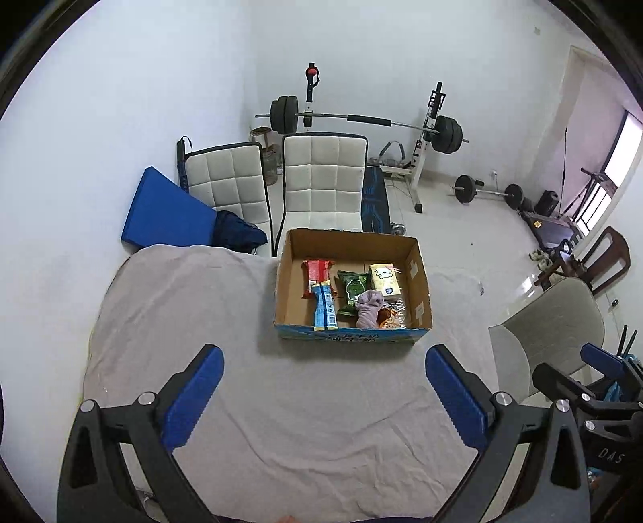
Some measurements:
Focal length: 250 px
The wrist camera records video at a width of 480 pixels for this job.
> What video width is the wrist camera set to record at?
480 pixels
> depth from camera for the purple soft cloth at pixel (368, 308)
Approx. 53.6 cm.
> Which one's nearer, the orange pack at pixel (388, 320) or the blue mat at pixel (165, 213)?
The orange pack.
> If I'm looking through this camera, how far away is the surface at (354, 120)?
Approx. 155.9 cm.
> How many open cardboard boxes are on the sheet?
Just one
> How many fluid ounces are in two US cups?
Two US cups hold 16 US fluid ounces.
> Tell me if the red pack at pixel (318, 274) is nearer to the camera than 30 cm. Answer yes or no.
No.
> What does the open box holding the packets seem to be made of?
It seems to be made of cardboard.
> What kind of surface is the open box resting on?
It is resting on a surface covered with a wrinkled, pale greyish sheet.
